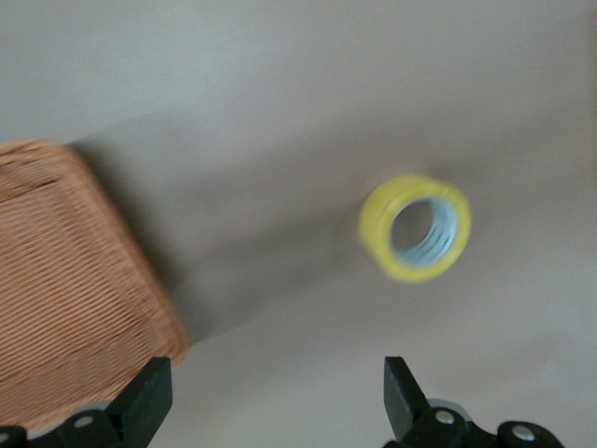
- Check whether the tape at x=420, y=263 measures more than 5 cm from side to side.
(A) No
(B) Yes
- B
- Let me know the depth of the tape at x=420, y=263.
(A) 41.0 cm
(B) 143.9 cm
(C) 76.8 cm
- A
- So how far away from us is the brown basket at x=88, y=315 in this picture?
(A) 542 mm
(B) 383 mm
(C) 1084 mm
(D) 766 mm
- B
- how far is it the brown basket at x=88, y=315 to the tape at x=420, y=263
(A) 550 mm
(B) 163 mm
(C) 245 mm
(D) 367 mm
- D
